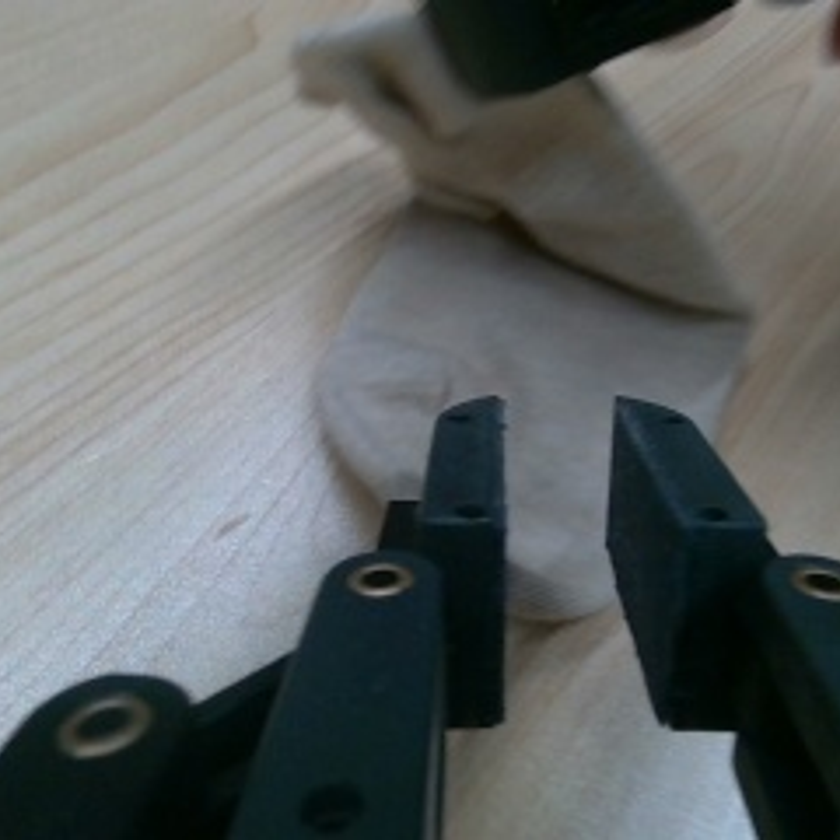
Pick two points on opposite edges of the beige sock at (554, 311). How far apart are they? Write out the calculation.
True span ~ 8.7 cm
Endpoints: (343, 325), (744, 300)
Span in the image = sqrt((744 - 343)**2 + (325 - 300)**2) = 402 px
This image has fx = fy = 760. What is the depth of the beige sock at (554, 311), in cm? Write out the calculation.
Depth = focal length * true span / span in the image = 760 * 8.7 / 402 = 16.4 cm
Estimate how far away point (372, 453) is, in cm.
13.8
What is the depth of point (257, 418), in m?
0.14
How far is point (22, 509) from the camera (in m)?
0.13
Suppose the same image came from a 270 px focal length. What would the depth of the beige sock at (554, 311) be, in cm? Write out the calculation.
Depth = focal length * true span / span in the image = 270 * 8.7 / 402 = 5.8 cm
